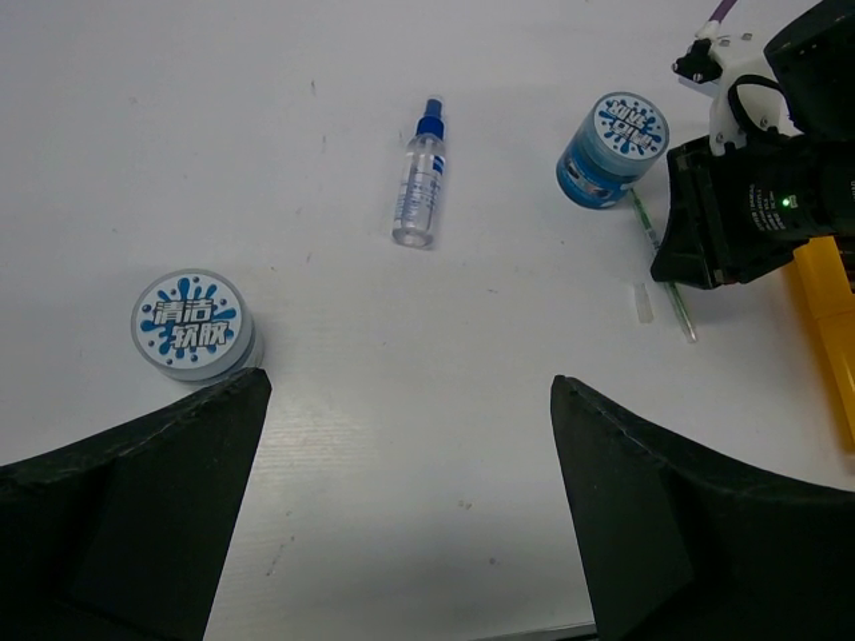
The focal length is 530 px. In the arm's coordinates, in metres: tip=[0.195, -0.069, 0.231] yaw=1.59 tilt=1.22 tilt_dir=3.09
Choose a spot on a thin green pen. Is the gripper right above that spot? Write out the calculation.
Thin green pen: pixel (677, 303)
Where the gripper would land: (363, 455)
Offset right in the image ~ 0.251 m
Offset up in the image ~ 0.125 m
Image right, in the arm's axes = (cos(yaw), sin(yaw)) = (cos(1.59), sin(1.59)) = (-0.019, 1.000)
Image up, in the arm's axes = (-sin(yaw), cos(yaw)) = (-1.000, -0.019)
Move = offset right * image right + offset up * image up = 0.251 * (-0.019, 1.000) + 0.125 * (-1.000, -0.019) = (-0.130, 0.249) m
Target = tip + move = (0.195, -0.069) + (-0.130, 0.249) = (0.065, 0.180) m
Distance to move = sqrt((-0.130)**2 + 0.249**2) = 0.281 m
Lined up (within 0.02 m)? 0.281 >= 0.02, so no
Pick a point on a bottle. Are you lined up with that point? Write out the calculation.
Bottle: pixel (414, 227)
Where the gripper would land: (363, 455)
Offset right in the image ~ 0.029 m
Offset up in the image ~ 0.161 m
Image right, in the arm's axes = (cos(yaw), sin(yaw)) = (cos(1.59), sin(1.59)) = (-0.019, 1.000)
Image up, in the arm's axes = (-sin(yaw), cos(yaw)) = (-1.000, -0.019)
Move = offset right * image right + offset up * image up = 0.029 * (-0.019, 1.000) + 0.161 * (-1.000, -0.019) = (-0.162, 0.026) m
Target = tip + move = (0.195, -0.069) + (-0.162, 0.026) = (0.033, -0.043) m
Distance to move = sqrt((-0.162)**2 + 0.026**2) = 0.164 m
Lined up (within 0.02 m)? 0.164 >= 0.02, so no
